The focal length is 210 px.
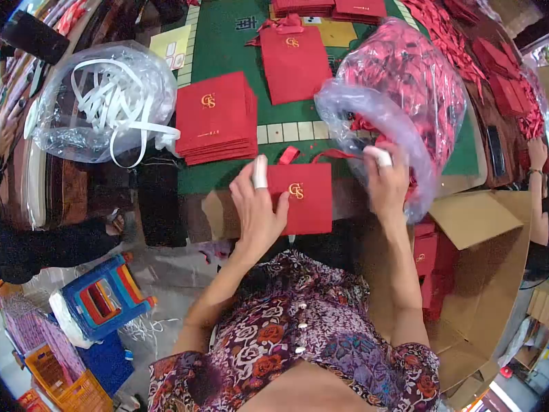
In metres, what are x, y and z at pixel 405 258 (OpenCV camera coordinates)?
(0.241, 0.097, 0.328)

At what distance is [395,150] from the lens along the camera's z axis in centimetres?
29.8

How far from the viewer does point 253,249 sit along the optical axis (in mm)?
342

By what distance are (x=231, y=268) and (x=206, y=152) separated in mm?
213

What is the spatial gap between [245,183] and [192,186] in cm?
14.9

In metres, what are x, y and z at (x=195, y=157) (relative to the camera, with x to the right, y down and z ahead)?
(-0.150, -0.091, 0.374)

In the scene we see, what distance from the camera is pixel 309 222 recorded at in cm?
40.7

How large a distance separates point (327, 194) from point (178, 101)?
0.351m

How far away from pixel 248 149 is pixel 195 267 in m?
0.760

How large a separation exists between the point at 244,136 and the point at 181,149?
0.122 metres

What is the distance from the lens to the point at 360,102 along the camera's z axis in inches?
12.52

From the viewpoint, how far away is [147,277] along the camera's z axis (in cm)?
91.2

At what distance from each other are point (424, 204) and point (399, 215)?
0.370ft

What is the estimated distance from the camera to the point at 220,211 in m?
0.431

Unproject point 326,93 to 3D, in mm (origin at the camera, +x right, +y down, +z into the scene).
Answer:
(102, -222, 370)

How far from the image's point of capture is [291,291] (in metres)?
0.365

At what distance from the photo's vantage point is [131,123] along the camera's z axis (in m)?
0.227

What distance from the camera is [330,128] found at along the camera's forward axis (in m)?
0.385
